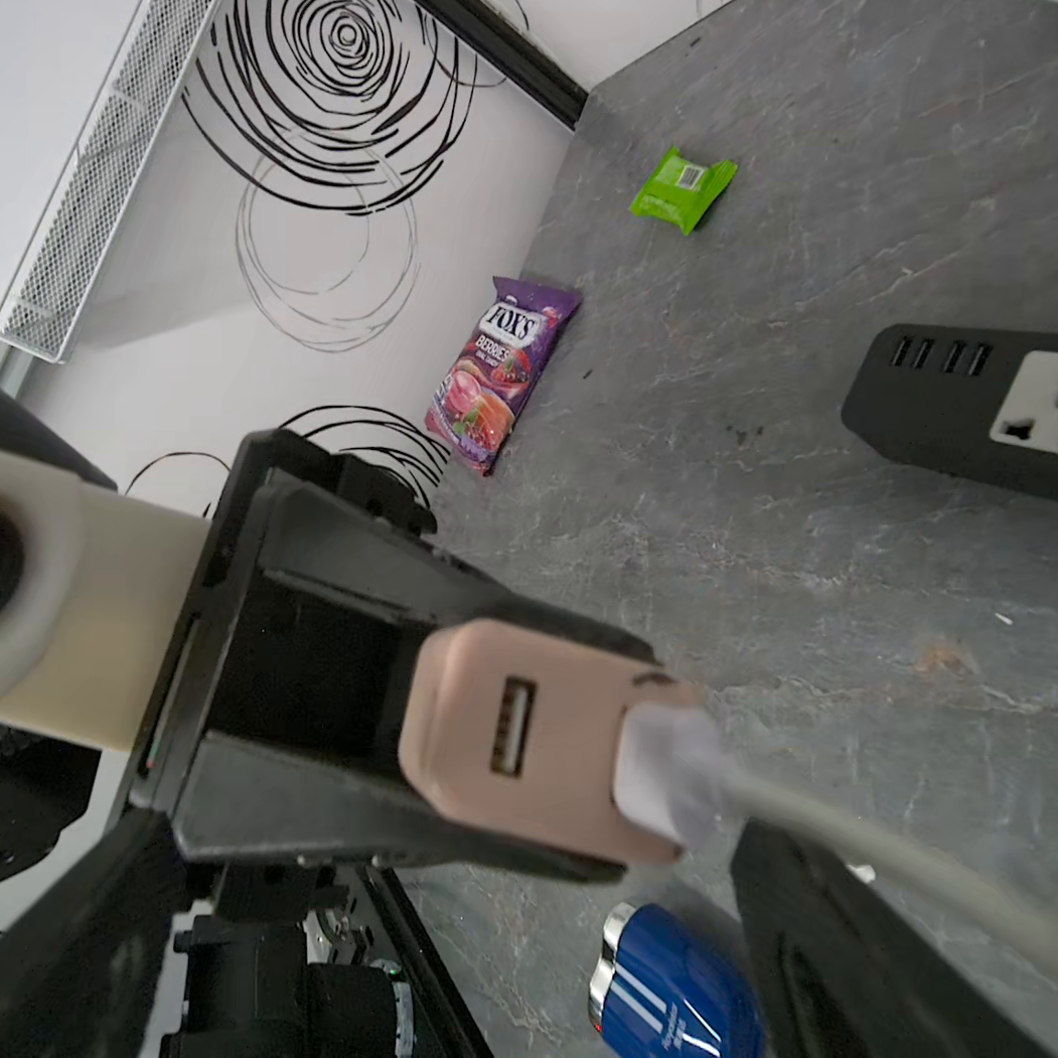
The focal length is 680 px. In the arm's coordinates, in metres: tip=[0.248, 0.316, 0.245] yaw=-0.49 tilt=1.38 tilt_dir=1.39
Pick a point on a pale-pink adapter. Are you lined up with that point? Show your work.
Pale-pink adapter: pixel (517, 739)
Where the gripper would land if lowered vertically: (464, 837)
Offset right in the picture ~ 0.012 m
Offset up in the picture ~ 0.010 m
Picture right, in the arm's axes = (cos(yaw), sin(yaw)) = (cos(-0.49), sin(-0.49)) = (0.882, -0.471)
Picture up, in the arm's axes = (-sin(yaw), cos(yaw)) = (0.471, 0.882)
Move = offset right * picture right + offset up * picture up = 0.012 * (0.882, -0.471) + 0.010 * (0.471, 0.882) = (0.015, 0.003) m
Goal = tip + move = (0.248, 0.316) + (0.015, 0.003) = (0.263, 0.319) m
Length of the move = sqrt(0.015**2 + 0.003**2) = 0.015 m
Lined up (within 0.02 m)? 0.015 < 0.02, so yes
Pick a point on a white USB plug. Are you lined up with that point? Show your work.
White USB plug: pixel (662, 777)
Where the gripper would land if lowered vertically: (464, 837)
Offset right in the picture ~ 0.021 m
Offset up in the picture ~ 0.005 m
Picture right, in the arm's axes = (cos(yaw), sin(yaw)) = (cos(-0.49), sin(-0.49)) = (0.882, -0.471)
Picture up, in the arm's axes = (-sin(yaw), cos(yaw)) = (0.471, 0.882)
Move = offset right * picture right + offset up * picture up = 0.021 * (0.882, -0.471) + 0.005 * (0.471, 0.882) = (0.021, -0.005) m
Goal = tip + move = (0.248, 0.316) + (0.021, -0.005) = (0.269, 0.311) m
Length of the move = sqrt(0.021**2 + (-0.005)**2) = 0.022 m
Lined up (within 0.02 m)? 0.022 >= 0.02, so no
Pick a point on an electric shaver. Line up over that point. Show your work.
Electric shaver: pixel (674, 991)
Where the gripper would land if lowered vertically: (464, 837)
Offset right in the picture ~ -0.146 m, after correcting for the viewing angle (in raw pixels, the point is right of the landing spot)
Offset up in the picture ~ 0.010 m, after correcting for the viewing angle (in raw pixels, the point is below the landing spot)
Picture right, in the arm's axes = (cos(yaw), sin(yaw)) = (cos(-0.49), sin(-0.49)) = (0.882, -0.471)
Picture up, in the arm's axes = (-sin(yaw), cos(yaw)) = (0.471, 0.882)
Move = offset right * picture right + offset up * picture up = -0.146 * (0.882, -0.471) + 0.010 * (0.471, 0.882) = (-0.124, 0.078) m
Goal = tip + move = (0.248, 0.316) + (-0.124, 0.078) = (0.124, 0.394) m
Length of the move = sqrt((-0.124)**2 + 0.078**2) = 0.146 m
Lined up already (within 0.02 m)? 0.146 >= 0.02, so no
